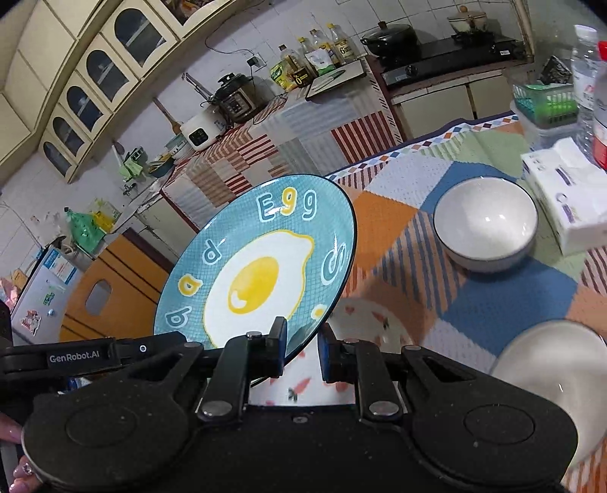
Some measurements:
The 3D distance between the white bowl at <485, 224> and point <433, 278> comes to 3.6 inches.
Ranking the white bowl at <485, 224> and point <180, 295> by depth, the farther comes out as the white bowl at <485, 224>.
In this photo, of point <192, 255> and point <149, 374>, the more distant one is point <192, 255>.
When point <204, 209> and point <420, 251> are compared by distance to the camera, the closer is point <420, 251>.
As far as I can tell, point <433, 278> is 11.9 inches from the camera.
Going straight from point <149, 374> to point <192, 255> covers 7.6 inches.
Taking depth into account, point <180, 295> and point <417, 140> are 19.5 inches apart.
Along the camera's viewing axis, point <417, 140> is 18.9 inches out.
